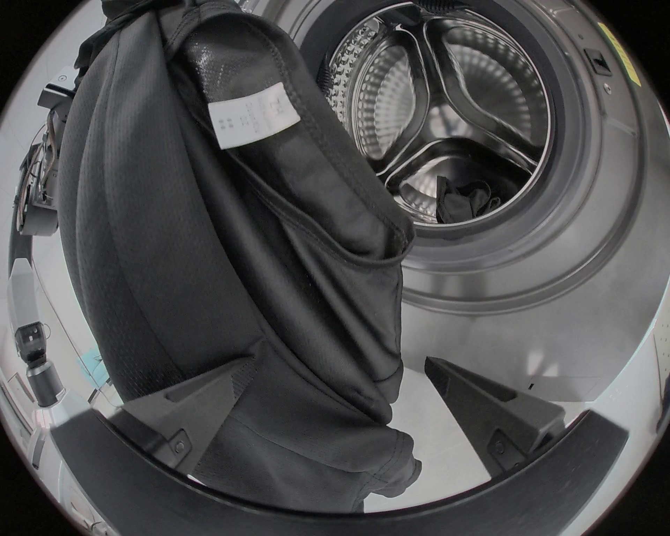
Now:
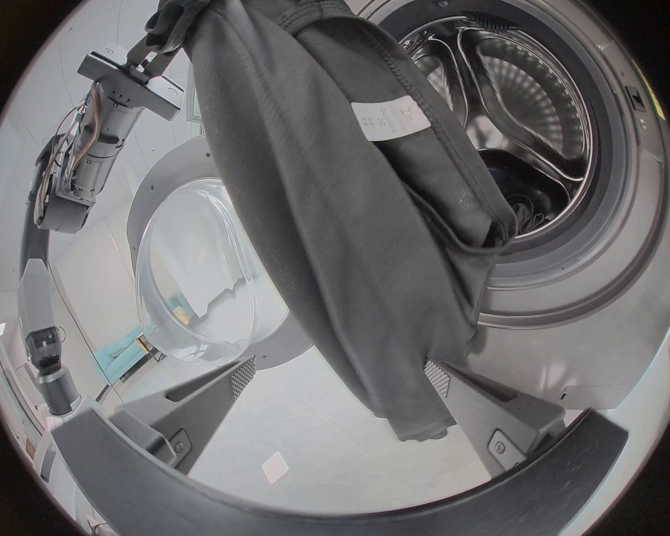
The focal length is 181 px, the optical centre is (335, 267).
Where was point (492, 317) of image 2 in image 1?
[443, 302]
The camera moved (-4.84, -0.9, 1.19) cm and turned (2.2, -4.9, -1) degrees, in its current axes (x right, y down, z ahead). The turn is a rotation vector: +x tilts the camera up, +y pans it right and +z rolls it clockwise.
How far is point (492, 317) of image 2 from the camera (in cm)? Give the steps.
Match in image 1: (443, 302)
Lens distortion: too large to triangulate
Depth: about 19.2 cm
